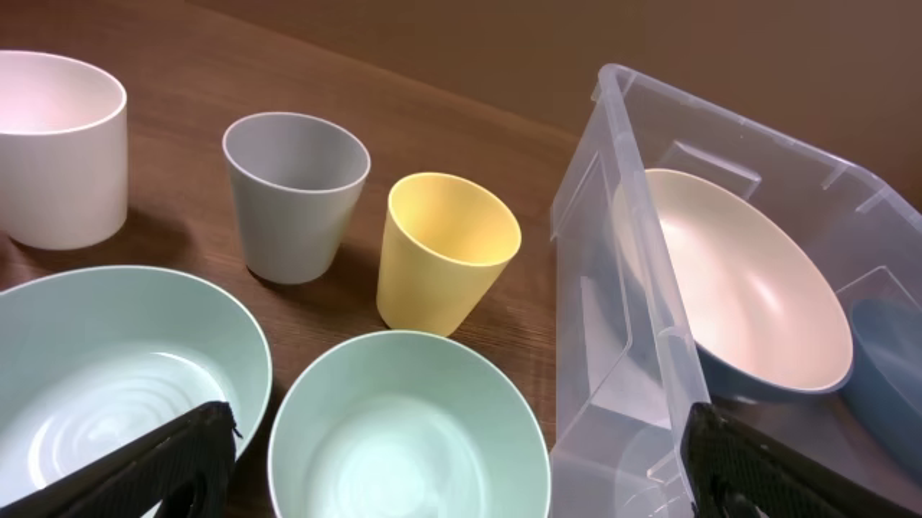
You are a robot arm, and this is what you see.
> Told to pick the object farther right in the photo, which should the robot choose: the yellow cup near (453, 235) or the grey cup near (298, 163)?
The yellow cup.
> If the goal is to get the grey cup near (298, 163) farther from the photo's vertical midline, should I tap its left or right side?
Right.
